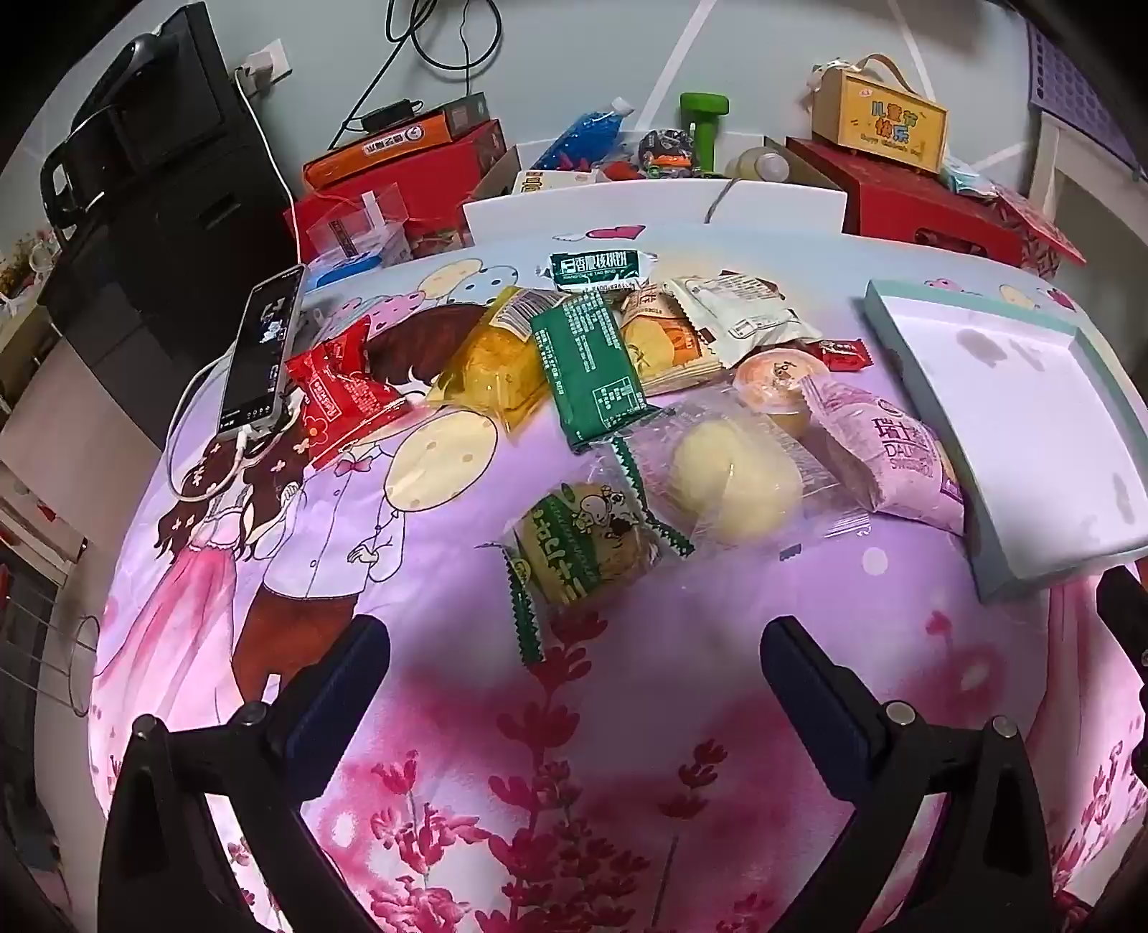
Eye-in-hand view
### Quick check: width of the green packet at [592, 377]?
40 millimeters.

### How far does the green packet at [592, 377] lie from the point of view of this shot?
198 millimeters.

### What's the depth of the yellow packet at [496, 374] in this frame?
212 millimeters.

